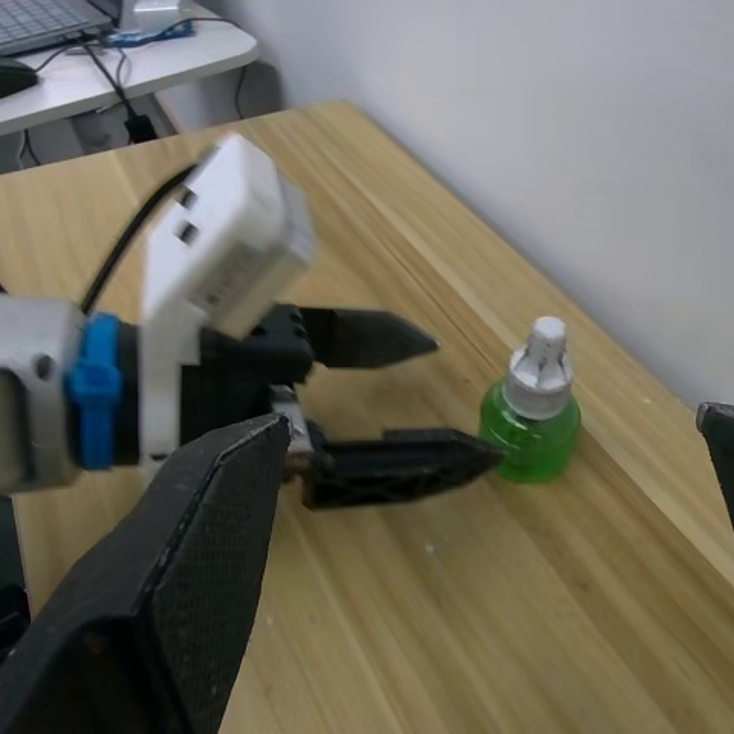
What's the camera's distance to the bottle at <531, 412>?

24.3 centimeters

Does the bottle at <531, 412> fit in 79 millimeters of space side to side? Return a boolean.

true

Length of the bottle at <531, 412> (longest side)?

5.7 centimeters

